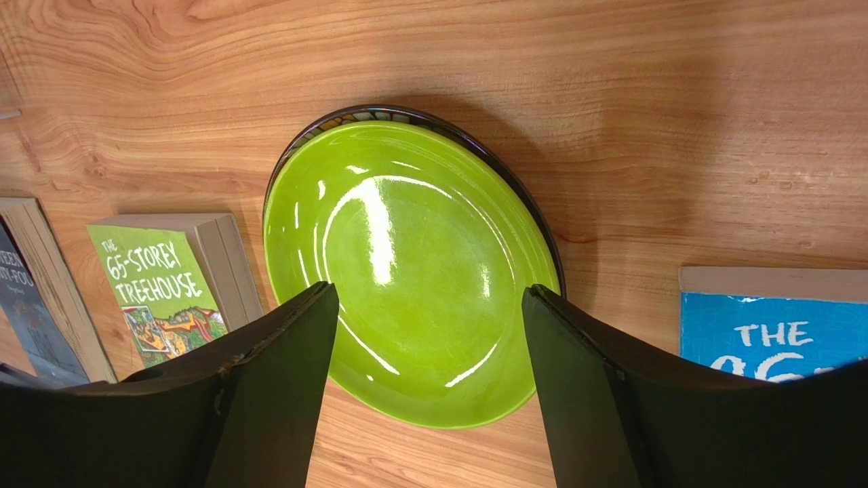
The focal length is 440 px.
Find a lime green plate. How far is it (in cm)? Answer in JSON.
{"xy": [407, 263], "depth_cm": 20.6}
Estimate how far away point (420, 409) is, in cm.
21.8
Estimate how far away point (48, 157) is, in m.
0.34
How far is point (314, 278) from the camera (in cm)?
23.2
